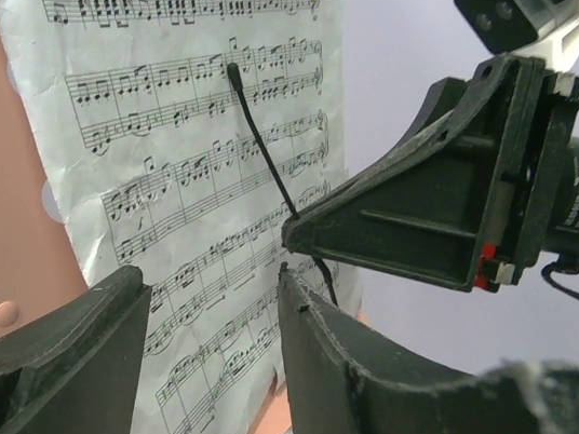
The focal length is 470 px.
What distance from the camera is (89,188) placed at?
15.6cm

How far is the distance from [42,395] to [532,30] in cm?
24.6

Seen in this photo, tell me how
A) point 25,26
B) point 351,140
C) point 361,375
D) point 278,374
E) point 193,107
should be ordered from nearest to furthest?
point 361,375 → point 25,26 → point 193,107 → point 278,374 → point 351,140

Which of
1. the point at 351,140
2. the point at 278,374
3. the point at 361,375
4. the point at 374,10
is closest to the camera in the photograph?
the point at 361,375

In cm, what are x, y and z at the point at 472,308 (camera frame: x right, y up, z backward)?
(25.3, -12.8, -69.2)

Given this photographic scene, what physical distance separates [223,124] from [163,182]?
0.157ft

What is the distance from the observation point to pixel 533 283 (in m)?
0.66

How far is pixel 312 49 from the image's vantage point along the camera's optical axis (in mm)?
282

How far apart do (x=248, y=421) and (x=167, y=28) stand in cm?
19.3

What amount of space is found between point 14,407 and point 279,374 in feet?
0.74

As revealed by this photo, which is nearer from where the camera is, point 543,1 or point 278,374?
point 543,1

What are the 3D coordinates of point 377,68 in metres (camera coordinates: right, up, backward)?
(0.109, 0.188, -0.613)

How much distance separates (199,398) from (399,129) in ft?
1.62

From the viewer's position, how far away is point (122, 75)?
170 millimetres

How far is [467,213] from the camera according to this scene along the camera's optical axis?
212mm

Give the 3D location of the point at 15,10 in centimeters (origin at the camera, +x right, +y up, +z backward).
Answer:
(-8.3, 6.3, -13.2)

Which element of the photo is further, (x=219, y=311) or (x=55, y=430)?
(x=219, y=311)

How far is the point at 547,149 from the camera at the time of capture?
20.4 cm

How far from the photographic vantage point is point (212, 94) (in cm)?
21.4

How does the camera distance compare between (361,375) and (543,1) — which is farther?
(543,1)

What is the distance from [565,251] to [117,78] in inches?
8.25

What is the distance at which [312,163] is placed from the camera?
0.973 ft

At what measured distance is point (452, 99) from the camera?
24.7 cm
